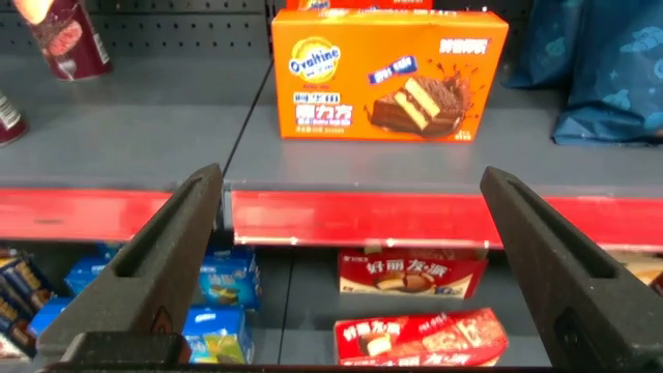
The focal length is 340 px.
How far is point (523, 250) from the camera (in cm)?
9.8
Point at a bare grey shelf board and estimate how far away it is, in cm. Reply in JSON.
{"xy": [132, 125], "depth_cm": 33.9}
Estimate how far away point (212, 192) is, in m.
0.113
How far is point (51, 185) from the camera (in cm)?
27.1
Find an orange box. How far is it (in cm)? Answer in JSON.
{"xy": [385, 72], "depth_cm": 28.1}
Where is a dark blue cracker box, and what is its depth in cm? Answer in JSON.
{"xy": [17, 341], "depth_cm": 56.1}
